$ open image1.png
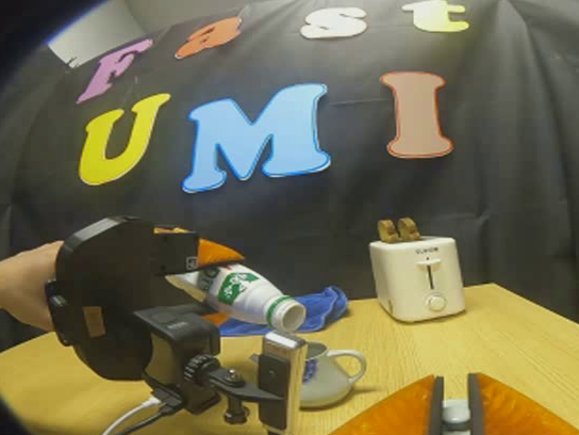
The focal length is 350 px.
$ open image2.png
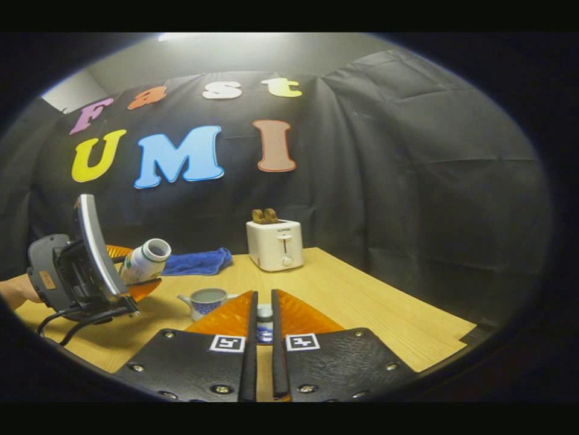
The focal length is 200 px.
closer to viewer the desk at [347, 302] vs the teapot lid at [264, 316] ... the teapot lid
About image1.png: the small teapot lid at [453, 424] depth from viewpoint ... 0.087 meters
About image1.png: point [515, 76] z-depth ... 0.710 meters
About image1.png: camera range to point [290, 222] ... 0.792 meters
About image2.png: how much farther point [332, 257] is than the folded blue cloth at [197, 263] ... 0.097 meters
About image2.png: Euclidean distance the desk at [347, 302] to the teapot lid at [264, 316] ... 0.284 meters
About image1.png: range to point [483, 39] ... 0.817 meters
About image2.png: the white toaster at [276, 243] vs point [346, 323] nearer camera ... point [346, 323]
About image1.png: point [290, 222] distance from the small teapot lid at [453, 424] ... 0.710 meters
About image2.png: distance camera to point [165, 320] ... 0.247 meters
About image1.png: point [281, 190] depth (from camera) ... 0.796 meters
